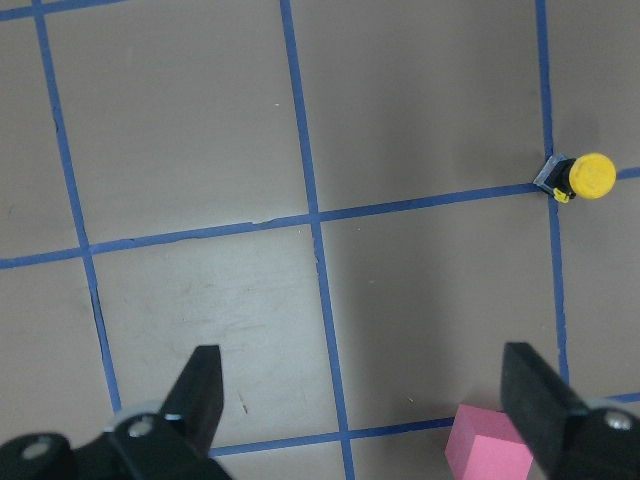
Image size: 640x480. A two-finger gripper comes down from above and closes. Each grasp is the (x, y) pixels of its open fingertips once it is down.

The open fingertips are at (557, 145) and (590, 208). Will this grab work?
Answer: Yes

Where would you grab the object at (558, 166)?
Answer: [[572, 208], [577, 143]]

